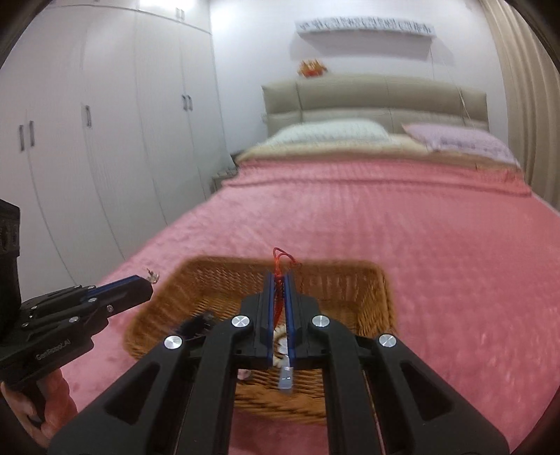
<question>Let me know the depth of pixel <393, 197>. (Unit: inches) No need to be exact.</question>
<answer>24</answer>
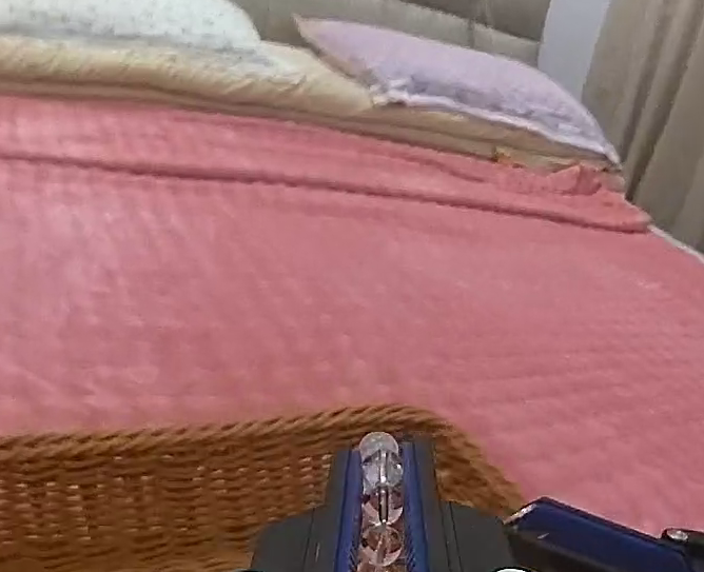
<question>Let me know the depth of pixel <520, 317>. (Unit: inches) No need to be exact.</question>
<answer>27</answer>
